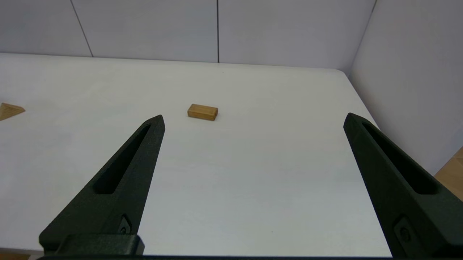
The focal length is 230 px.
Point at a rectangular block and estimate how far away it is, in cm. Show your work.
Position in the image: (202, 112)
Endpoints: (187, 109), (217, 114)
Size in the image = sqrt((217 - 187)^2 + (114 - 109)^2) = 30 px
Physical size: about 6.3 cm
Distance = focal length * physical size / size in the image = 230 * 6.3 / 30 = 48.3 cm
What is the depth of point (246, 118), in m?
0.490
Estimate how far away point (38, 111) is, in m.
0.500
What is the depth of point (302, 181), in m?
0.369
